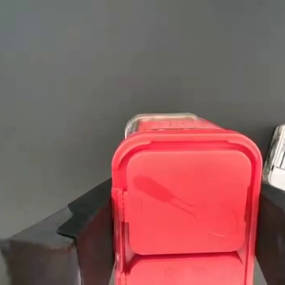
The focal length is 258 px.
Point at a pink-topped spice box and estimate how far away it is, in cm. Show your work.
Location: (184, 207)
Endpoints: (112, 199), (258, 199)
Size in pixels = 258 - 112 = 146 px
Actual size ≈ 4.6 cm
Distance = focal length × actual size / size in pixels = 258 × 4.6 / 146 = 8.1 cm
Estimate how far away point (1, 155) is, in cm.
15.3
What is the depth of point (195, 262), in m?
0.083
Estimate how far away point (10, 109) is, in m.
0.151
